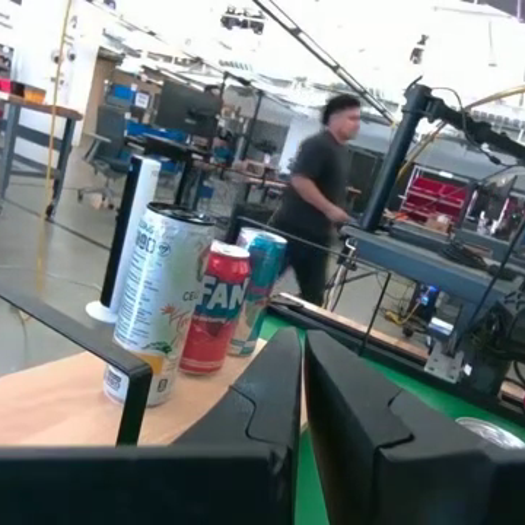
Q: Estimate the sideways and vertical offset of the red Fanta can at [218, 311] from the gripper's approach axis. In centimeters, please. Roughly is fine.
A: It's 5 centimeters left and 13 centimeters down in the gripper's frame.
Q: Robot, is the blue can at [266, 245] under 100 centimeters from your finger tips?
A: yes
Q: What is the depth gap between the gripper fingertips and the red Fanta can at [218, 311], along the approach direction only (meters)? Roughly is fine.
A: Close to 0.29 meters.
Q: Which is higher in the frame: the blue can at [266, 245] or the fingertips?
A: In the frame, the blue can at [266, 245] appears higher than the fingertips.
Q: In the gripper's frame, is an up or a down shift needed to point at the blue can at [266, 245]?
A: In the end effector's frame, the vertical direction toward the blue can at [266, 245] is down.
